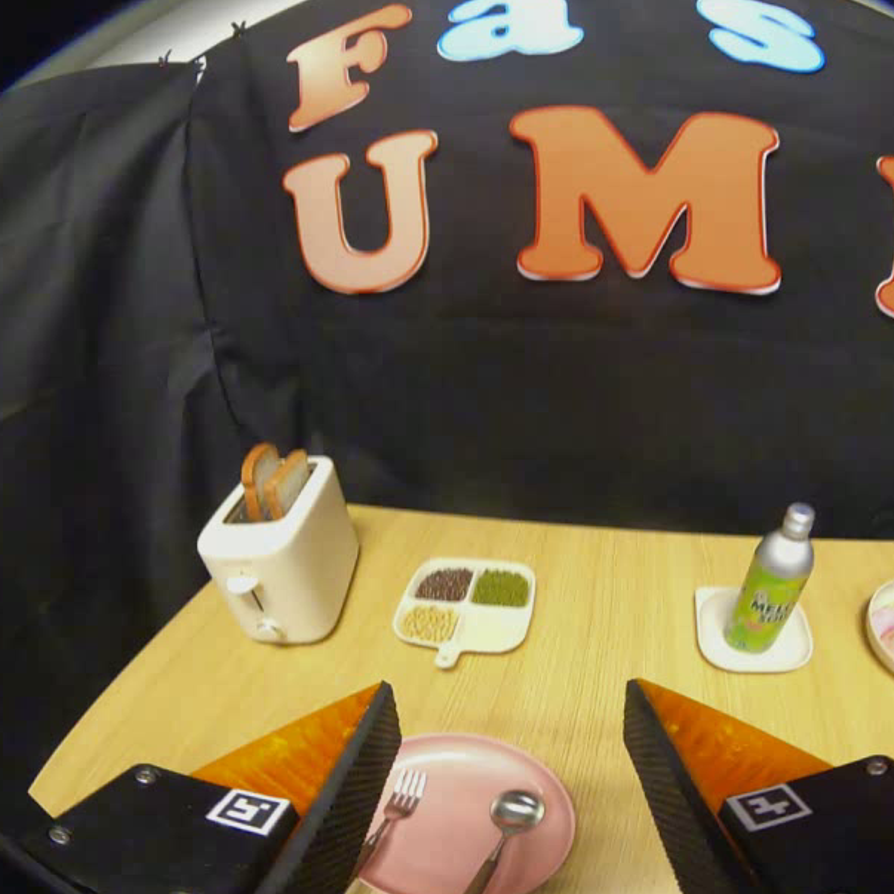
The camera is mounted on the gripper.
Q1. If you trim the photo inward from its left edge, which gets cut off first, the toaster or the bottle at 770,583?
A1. the toaster

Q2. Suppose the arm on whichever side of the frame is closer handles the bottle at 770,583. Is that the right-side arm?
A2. yes

